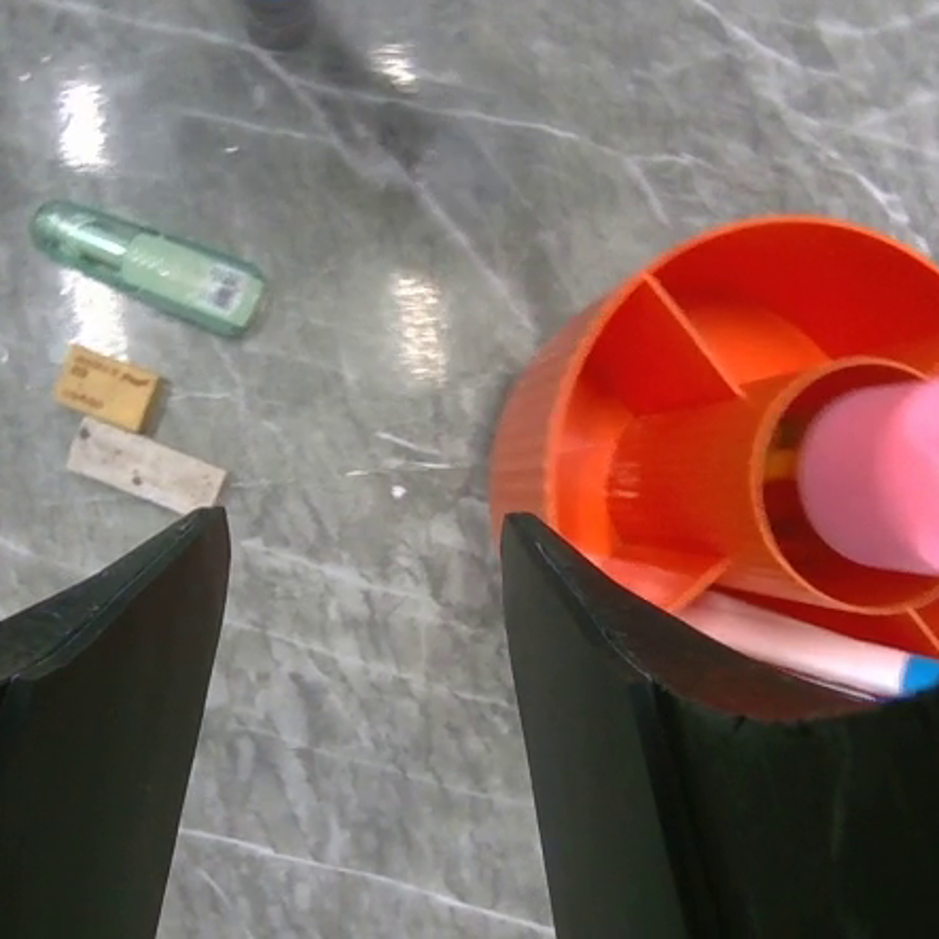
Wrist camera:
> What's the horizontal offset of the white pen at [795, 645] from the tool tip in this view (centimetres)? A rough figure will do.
From here, 12 centimetres to the right.
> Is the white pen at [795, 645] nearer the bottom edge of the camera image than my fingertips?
Yes.
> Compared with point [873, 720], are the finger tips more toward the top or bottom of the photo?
The finger tips are closer to the top edge than point [873, 720].
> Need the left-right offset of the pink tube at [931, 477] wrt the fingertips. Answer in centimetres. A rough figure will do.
Something like 11 centimetres to the right.
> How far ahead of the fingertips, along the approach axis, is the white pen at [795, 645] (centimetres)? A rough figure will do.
I'd say 2 centimetres.
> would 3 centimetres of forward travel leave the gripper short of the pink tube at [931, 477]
no
